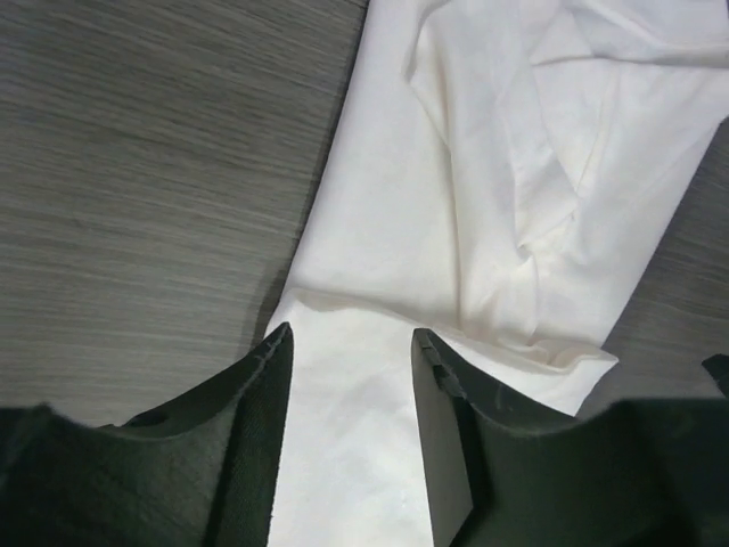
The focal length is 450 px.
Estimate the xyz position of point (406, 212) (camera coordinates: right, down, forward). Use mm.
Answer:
(23, -35, 250)

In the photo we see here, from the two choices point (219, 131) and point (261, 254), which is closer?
point (219, 131)

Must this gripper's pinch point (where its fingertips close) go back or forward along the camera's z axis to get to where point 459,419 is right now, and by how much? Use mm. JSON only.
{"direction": "back", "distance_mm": 67}

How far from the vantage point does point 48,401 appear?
0.722ft

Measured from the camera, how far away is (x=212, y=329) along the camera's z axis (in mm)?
236

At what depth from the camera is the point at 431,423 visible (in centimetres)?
11.2

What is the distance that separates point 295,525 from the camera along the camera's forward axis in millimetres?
285

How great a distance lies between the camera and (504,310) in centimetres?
28.5

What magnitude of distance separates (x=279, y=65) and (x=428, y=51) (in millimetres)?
75

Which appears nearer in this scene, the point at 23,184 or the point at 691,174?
the point at 23,184

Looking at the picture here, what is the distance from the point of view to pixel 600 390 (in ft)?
1.262

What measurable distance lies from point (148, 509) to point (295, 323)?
188 millimetres

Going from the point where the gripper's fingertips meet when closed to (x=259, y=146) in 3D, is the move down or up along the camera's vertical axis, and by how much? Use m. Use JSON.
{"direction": "up", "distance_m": 0.080}

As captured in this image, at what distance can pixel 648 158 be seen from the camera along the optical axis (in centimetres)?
29.0

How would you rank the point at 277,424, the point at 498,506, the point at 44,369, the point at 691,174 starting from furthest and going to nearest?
the point at 691,174
the point at 44,369
the point at 277,424
the point at 498,506

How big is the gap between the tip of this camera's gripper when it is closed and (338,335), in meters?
0.109

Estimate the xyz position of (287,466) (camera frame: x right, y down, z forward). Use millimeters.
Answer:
(-46, 113, 263)

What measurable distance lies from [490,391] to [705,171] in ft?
1.140

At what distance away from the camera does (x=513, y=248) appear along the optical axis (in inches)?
10.22

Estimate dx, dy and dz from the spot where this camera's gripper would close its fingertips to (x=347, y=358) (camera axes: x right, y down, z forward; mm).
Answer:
(-7, 30, 115)

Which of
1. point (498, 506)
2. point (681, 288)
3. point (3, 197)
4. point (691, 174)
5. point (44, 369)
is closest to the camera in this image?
point (498, 506)

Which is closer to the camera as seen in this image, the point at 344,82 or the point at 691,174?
the point at 344,82

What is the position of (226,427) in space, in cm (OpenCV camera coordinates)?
(-2.2, 2.4, 7.1)

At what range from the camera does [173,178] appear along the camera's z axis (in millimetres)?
203

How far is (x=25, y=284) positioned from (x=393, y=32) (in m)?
0.204

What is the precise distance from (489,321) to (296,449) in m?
0.141

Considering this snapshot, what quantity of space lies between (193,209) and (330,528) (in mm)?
225
